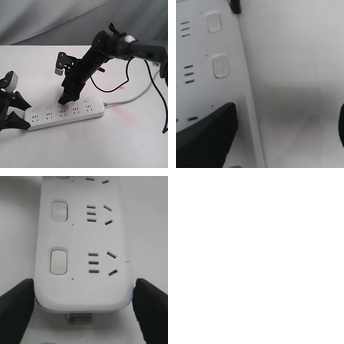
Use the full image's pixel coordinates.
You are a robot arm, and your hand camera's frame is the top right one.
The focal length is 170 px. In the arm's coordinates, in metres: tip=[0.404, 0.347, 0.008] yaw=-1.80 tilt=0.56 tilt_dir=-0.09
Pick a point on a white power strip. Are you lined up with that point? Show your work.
White power strip: at (202, 87)
Where the gripper would land: (289, 121)
Error right in the image ~ -0.066 m
Error up in the image ~ 0.026 m
Image right, in the arm's axes = (cos(yaw), sin(yaw)) = (cos(-1.80), sin(-1.80)) = (-0.227, -0.974)
Image up, in the arm's axes = (-sin(yaw), cos(yaw)) = (0.974, -0.227)
Move = error right * image right + error up * image up = -0.066 * (-0.227, -0.974) + 0.026 * (0.974, -0.227) = (0.040, 0.058) m
Target = tip + move = (0.404, 0.347) + (0.040, 0.058) = (0.444, 0.405) m
Distance to move = sqrt(0.040**2 + 0.058**2) = 0.070 m
Lined up (within 0.02 m)? 0.070 >= 0.02, so no
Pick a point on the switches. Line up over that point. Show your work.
Switches: at (220, 65)
Where the gripper would land: (289, 121)
Error right in the image ~ -0.054 m
Error up in the image ~ 0.044 m
Image right, in the arm's axes = (cos(yaw), sin(yaw)) = (cos(-1.80), sin(-1.80)) = (-0.227, -0.974)
Image up, in the arm's axes = (-sin(yaw), cos(yaw)) = (0.974, -0.227)
Move = error right * image right + error up * image up = -0.054 * (-0.227, -0.974) + 0.044 * (0.974, -0.227) = (0.055, 0.043) m
Target = tip + move = (0.404, 0.347) + (0.055, 0.043) = (0.459, 0.390) m
Distance to move = sqrt(0.055**2 + 0.043**2) = 0.070 m
Lined up before the move (within 0.02 m)? 0.070 >= 0.02, so no
